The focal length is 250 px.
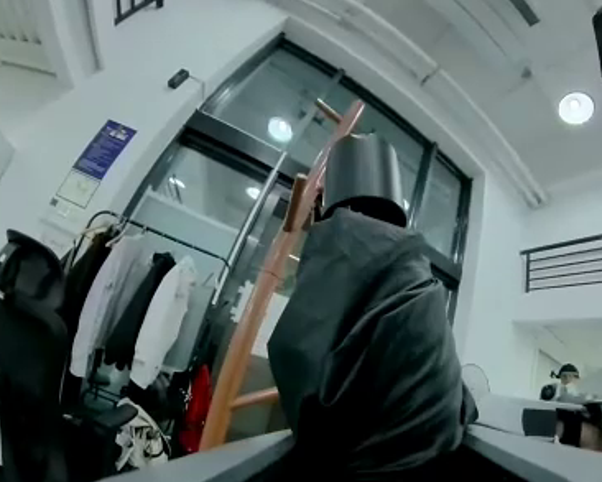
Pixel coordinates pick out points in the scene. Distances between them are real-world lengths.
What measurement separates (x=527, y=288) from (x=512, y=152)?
84.93 inches

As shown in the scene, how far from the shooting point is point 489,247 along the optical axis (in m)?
2.791

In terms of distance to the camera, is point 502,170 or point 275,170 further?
point 502,170

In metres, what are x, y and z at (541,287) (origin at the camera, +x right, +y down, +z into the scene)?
(3.520, 0.475, 2.544)

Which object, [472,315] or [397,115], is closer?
[472,315]

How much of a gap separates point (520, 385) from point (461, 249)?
8.197 feet

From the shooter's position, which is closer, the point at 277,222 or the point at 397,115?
the point at 277,222

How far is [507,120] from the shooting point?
3.043m

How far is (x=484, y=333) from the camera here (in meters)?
2.353

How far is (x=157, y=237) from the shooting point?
1649 millimetres

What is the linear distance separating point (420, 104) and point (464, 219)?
5.647ft

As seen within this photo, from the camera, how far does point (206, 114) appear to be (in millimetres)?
2220

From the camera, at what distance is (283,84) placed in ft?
9.378

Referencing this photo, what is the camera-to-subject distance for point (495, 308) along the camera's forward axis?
2.543 metres

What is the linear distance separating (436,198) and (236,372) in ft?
11.735

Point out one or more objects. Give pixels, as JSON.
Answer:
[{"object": "umbrella", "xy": [370, 361]}]

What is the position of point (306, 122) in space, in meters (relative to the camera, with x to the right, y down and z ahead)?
(0.020, -1.217, 2.604)

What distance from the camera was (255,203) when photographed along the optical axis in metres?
2.145
